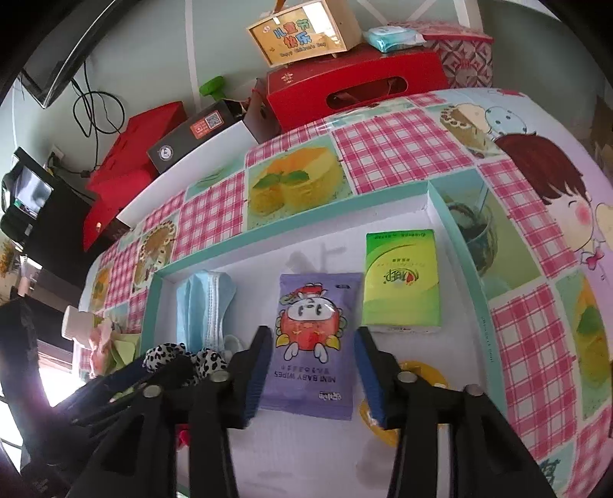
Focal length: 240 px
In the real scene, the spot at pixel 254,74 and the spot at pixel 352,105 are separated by 0.339 m, point to point.
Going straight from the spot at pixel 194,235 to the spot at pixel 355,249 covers 0.208 m.
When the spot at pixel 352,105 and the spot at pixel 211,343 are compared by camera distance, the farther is the spot at pixel 352,105.
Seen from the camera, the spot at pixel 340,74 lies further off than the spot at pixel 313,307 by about 0.134 m.
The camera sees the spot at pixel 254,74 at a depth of 0.444 m.
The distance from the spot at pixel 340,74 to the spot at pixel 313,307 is 0.375 m.
